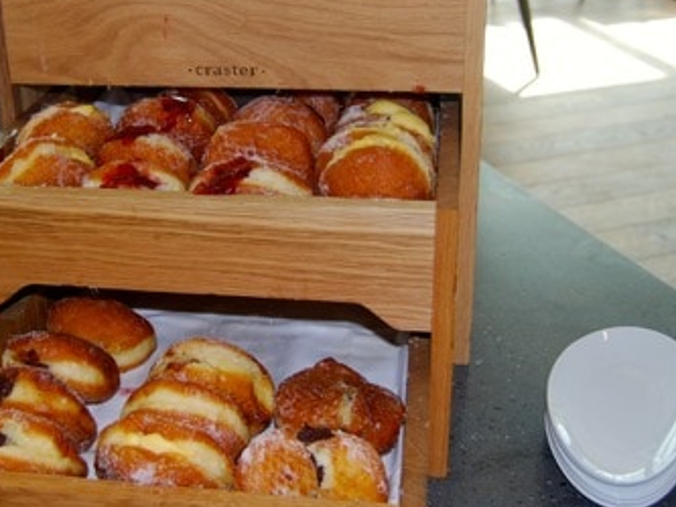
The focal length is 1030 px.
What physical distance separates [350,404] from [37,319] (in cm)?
34

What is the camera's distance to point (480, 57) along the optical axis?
2.91 feet

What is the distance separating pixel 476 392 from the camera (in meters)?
1.01

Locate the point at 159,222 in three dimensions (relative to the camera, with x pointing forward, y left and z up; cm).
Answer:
(79, 14, 2)

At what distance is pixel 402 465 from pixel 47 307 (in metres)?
0.43

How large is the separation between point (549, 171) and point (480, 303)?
2528 mm

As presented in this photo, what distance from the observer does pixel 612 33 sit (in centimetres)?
535

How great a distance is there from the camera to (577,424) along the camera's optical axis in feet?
2.93

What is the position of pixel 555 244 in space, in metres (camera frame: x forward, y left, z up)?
(1.31, -0.27, 0.01)

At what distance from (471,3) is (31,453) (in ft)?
1.66

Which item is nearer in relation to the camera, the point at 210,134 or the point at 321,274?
the point at 321,274

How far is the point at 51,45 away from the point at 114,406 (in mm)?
336

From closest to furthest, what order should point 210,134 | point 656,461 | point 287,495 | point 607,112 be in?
point 287,495 → point 656,461 → point 210,134 → point 607,112

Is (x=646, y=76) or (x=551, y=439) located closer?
(x=551, y=439)

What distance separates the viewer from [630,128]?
4018 mm

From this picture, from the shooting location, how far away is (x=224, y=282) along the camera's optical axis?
0.80 meters

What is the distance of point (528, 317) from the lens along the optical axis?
1142mm

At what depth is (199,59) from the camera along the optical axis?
917 millimetres

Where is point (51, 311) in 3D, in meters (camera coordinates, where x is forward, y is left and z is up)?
(0.95, 0.27, -0.05)

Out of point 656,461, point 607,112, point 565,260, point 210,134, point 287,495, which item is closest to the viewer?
point 287,495

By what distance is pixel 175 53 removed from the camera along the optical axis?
3.01ft

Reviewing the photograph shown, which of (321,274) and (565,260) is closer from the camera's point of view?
(321,274)

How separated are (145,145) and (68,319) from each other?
0.57 feet
